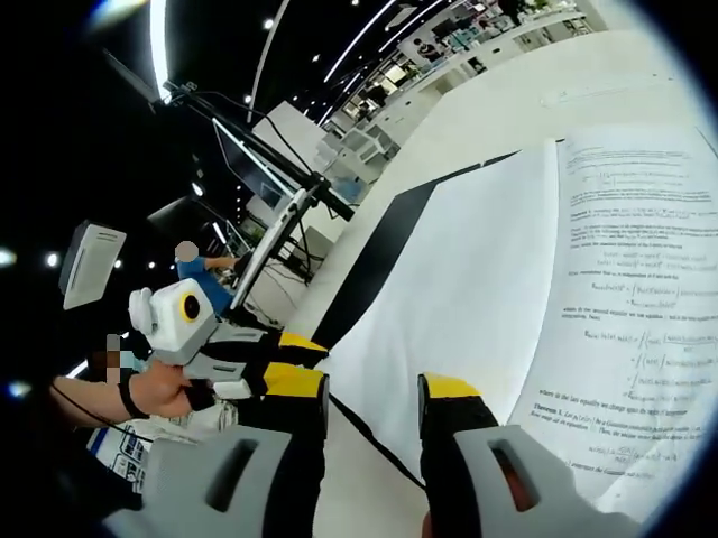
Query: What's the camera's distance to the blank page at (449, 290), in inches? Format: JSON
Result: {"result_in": 7}
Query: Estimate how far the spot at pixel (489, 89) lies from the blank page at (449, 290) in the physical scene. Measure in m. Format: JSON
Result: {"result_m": 0.58}
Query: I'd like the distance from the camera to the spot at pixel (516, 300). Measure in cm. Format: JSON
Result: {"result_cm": 12}
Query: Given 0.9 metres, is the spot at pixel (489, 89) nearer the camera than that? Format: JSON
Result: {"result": true}
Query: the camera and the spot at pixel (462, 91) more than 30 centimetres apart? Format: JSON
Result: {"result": true}
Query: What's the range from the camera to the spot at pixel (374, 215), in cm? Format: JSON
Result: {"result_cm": 43}
